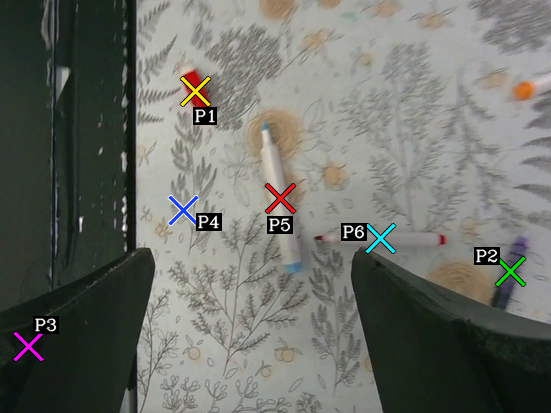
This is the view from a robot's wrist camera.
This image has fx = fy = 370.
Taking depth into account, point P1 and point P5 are 10.2 cm apart.
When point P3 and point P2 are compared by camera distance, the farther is point P2.
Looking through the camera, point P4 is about 28.1 cm away.
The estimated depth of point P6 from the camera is 26.6 cm.
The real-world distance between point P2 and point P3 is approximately 28.4 cm.
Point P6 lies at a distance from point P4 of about 14.6 cm.
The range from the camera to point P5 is 26.9 cm.
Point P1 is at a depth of 27.6 cm.
